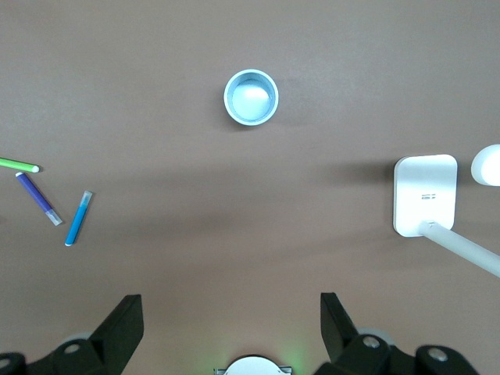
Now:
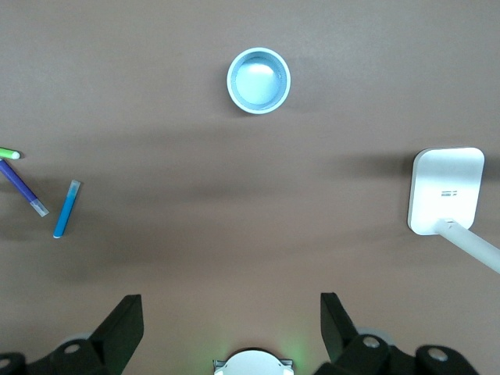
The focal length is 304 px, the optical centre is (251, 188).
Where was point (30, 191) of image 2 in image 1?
[46, 202]
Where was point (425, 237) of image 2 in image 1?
[411, 239]
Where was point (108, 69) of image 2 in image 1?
[121, 92]
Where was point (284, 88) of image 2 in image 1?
[273, 104]
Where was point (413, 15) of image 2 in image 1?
[383, 42]
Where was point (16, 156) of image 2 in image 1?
[36, 170]
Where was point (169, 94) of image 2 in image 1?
[174, 112]
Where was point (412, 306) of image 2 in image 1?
[405, 309]
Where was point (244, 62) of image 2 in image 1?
[239, 83]
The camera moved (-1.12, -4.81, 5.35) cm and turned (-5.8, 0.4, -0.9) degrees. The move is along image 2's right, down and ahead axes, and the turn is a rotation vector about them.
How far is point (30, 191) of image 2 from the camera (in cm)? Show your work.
Match in image 1: (46, 202)
Lens distortion: small
Without the rotation = (46, 202) rotated by (5.8, -0.4, 0.9) degrees = (43, 168)
Shift in y = 168 - 191 = -23 px
Pixels from centre = 168 - 188 = -20 px
Depth = (focal length * move down - pixels from centre * move ahead) / shift = (304 * (-4.81) - (-20) * 5.35) / (-23) = (-1462.24 - (-107)) / (-23) = -1355.24 / (-23) = 58.9 cm
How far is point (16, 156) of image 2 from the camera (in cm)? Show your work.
Match in image 1: (36, 170)
Lens distortion: small
Without the rotation = (36, 170) rotated by (5.8, -0.4, 0.9) degrees = (31, 135)
Shift in y = 135 - 156 = -21 px
Pixels from centre = 135 - 188 = -53 px
Depth = (focal length * move down - pixels from centre * move ahead) / shift = (304 * (-4.81) - (-53) * 5.35) / (-21) = (-1462.24 - (-283.55)) / (-21) = -1178.69 / (-21) = 56.1 cm
